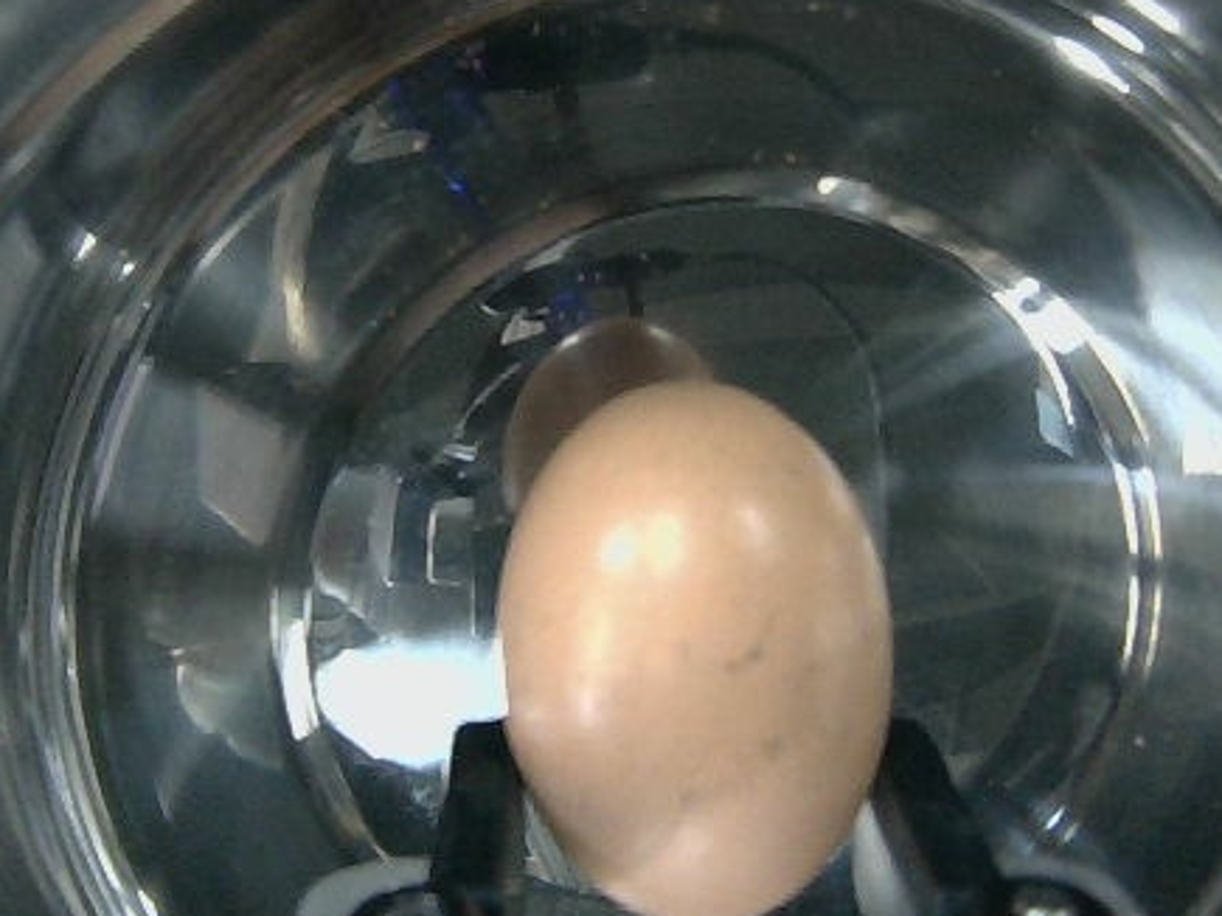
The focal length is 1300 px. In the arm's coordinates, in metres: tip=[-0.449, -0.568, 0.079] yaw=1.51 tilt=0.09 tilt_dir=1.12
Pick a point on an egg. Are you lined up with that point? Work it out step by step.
Egg: at (695, 608)
Where the gripper would land: (686, 799)
Offset right in the picture ≈ -0.003 m
Offset up in the picture ≈ 0.035 m
Picture right, in the arm's axes = (cos(yaw), sin(yaw)) = (cos(1.51), sin(1.51)) = (0.061, 0.998)
Picture up, in the arm's axes = (-sin(yaw), cos(yaw)) = (-0.998, 0.061)
Move = offset right × picture right + offset up × picture up = -0.003 × (0.061, 0.998) + 0.035 × (-0.998, 0.061) = (-0.035, -0.001) m
Goal = tip + move = (-0.449, -0.568) + (-0.035, -0.001) = (-0.484, -0.569) m
Length of the move = √((-0.035)² + (-0.001)²) = 0.035 m
Lined up (within 0.02 m)? 0.035 ≥ 0.02, so no
